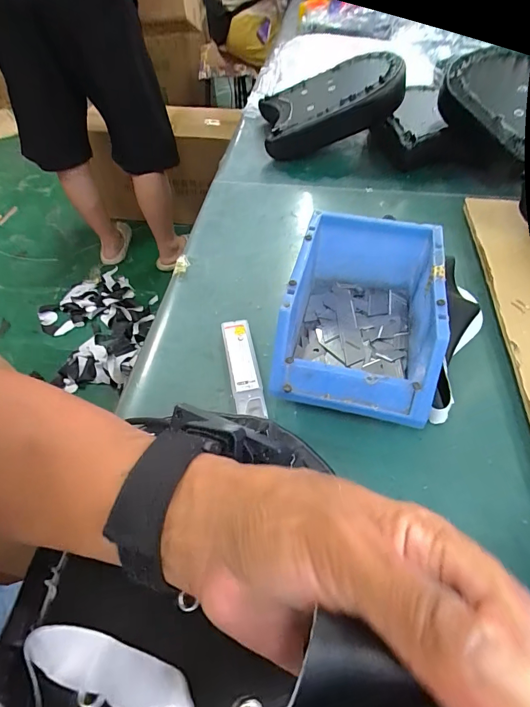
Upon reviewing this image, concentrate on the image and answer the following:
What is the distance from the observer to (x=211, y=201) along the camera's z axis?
19.84 inches

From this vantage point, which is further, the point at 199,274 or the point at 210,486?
the point at 199,274

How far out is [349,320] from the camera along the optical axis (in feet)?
1.214

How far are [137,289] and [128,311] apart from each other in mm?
127

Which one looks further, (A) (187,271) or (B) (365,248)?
(A) (187,271)

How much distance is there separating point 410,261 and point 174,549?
0.327 m

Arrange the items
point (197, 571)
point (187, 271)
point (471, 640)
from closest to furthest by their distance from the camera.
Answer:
point (471, 640)
point (197, 571)
point (187, 271)

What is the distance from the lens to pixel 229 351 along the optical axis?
13.35 inches

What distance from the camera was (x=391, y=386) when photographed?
279 mm

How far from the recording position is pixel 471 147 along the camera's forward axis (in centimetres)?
52.2

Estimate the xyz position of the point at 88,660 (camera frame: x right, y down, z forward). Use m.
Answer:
(-0.080, 0.138, 0.174)

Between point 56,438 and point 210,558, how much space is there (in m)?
0.098

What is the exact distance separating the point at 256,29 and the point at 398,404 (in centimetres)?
177.8

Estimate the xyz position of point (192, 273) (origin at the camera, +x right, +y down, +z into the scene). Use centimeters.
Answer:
(-7.9, -8.7, 42.2)

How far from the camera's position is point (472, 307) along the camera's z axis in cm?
37.6

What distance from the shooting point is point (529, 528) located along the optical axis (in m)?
0.255

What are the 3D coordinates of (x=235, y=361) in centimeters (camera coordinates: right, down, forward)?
(-2.5, 0.7, 33.0)

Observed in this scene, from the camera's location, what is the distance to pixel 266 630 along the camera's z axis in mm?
133

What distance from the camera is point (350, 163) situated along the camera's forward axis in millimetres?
594

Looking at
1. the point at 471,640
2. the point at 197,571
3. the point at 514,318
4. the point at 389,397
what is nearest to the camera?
the point at 471,640

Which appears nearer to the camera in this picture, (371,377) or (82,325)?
(371,377)

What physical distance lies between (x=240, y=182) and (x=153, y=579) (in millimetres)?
506

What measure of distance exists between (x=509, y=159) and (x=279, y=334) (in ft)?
1.414
